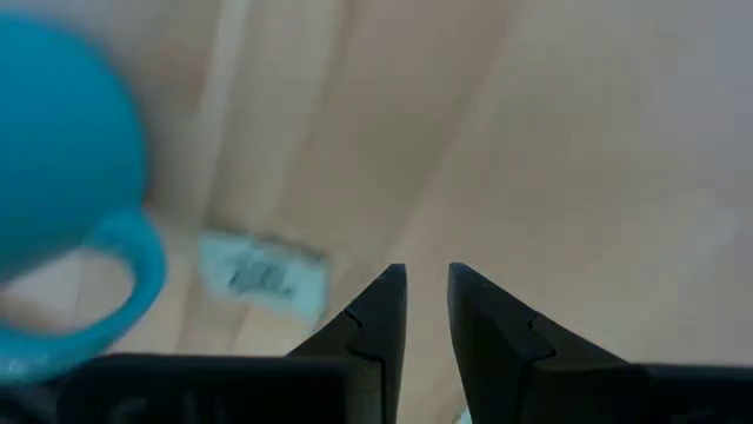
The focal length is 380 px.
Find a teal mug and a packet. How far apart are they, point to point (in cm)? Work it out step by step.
Teal mug: at (59, 177), depth ≈ 12.4 cm
Packet: at (261, 273), depth ≈ 16.4 cm
Offset in the image plane ≈ 6.6 cm
Depth offset = 16.4 − 12.4 = 4.0 cm
Total distance = √(offset in the image plane² + depth offset²) = √(6.6² + 4.0²) = 7.7 cm
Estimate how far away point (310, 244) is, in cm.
15.4
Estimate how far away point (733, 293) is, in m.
0.124
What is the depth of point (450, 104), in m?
0.126
